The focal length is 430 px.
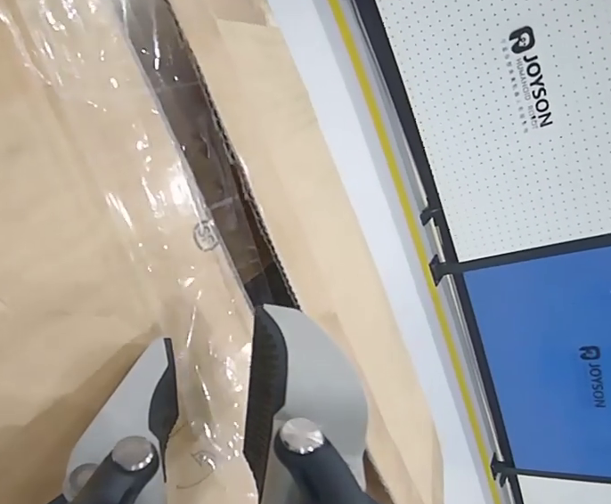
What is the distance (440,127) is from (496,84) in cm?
30.0

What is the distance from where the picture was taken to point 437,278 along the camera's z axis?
255.3cm

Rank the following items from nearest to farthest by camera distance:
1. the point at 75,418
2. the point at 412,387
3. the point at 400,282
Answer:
1. the point at 75,418
2. the point at 412,387
3. the point at 400,282

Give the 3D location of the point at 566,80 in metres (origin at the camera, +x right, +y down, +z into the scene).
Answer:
(1.070, -0.696, 2.026)

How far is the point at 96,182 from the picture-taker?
119 mm

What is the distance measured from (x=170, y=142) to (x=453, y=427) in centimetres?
266.2

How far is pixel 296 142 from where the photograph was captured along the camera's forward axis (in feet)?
0.662

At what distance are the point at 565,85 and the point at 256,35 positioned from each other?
7.269ft

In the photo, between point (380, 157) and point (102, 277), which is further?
point (380, 157)

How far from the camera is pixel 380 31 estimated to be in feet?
7.440

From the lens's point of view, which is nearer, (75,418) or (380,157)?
(75,418)

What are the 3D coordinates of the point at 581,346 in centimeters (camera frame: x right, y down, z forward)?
(144.1, 51.7, 242.6)

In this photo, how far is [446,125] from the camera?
2.313 meters

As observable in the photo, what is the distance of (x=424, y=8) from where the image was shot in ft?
7.053

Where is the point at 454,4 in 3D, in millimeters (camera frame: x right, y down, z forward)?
(629, -1053, 2094)

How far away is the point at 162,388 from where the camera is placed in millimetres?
101

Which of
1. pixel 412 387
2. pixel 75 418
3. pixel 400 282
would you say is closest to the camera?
pixel 75 418

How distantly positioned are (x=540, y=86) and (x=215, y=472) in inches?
91.39

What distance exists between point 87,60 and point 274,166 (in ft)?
0.241

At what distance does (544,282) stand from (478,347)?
1.841ft

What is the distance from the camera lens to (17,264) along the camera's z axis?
101mm

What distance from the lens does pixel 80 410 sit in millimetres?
107

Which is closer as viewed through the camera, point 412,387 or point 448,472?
point 412,387
